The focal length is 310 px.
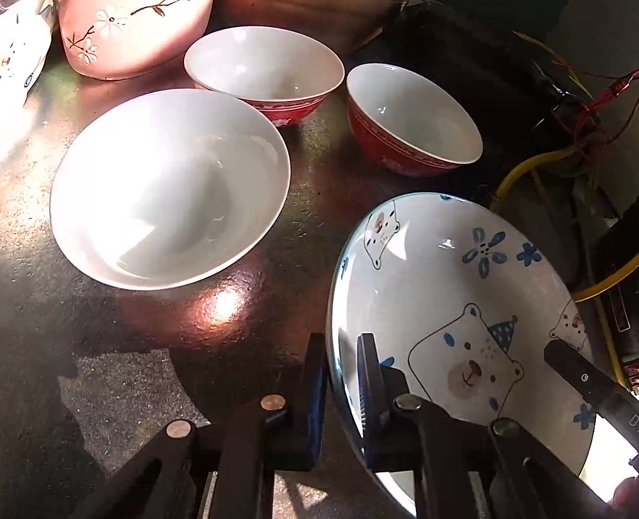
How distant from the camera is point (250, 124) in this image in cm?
14.3

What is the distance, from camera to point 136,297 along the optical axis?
0.14 m

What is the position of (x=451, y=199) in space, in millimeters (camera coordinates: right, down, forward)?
(76, -35, 168)

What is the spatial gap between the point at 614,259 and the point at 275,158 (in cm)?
32.0

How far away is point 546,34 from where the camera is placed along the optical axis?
1.270 feet

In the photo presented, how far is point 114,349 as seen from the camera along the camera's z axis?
125mm

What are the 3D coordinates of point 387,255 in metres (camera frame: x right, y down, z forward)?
(0.034, -0.002, 0.155)

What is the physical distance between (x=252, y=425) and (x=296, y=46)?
24.5 centimetres

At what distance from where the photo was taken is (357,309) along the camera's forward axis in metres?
0.14

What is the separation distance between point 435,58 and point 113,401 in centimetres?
37.7

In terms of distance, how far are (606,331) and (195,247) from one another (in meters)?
0.35

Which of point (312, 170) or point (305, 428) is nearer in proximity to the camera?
point (305, 428)

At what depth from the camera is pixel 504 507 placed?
0.141 feet

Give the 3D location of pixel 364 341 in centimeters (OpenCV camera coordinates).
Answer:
(1.6, 3.0, 11.0)

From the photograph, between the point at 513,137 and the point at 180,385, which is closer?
the point at 180,385

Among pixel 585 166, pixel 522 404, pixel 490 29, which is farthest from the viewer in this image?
pixel 585 166

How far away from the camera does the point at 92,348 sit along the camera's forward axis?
12.1cm

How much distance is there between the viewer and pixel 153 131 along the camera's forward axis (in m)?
0.14

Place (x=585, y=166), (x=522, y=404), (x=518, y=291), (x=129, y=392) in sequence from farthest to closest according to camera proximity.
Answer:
(x=585, y=166), (x=518, y=291), (x=522, y=404), (x=129, y=392)

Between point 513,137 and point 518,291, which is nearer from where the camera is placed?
point 518,291

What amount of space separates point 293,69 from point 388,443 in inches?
9.50

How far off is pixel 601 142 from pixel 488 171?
0.551ft

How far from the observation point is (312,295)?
166mm
